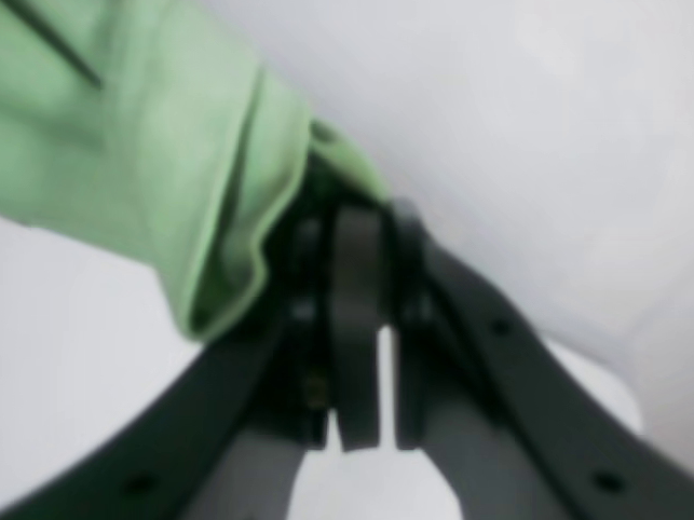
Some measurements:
[INFO] the surface at (365, 306) depth from viewpoint: 9.3 centimeters
[INFO] the surface at (686, 271) depth from viewpoint: 61.0 centimeters
[INFO] the surface at (404, 72) depth from viewpoint: 53.8 centimeters
[INFO] the surface at (160, 460) depth from viewpoint: 6.2 centimeters
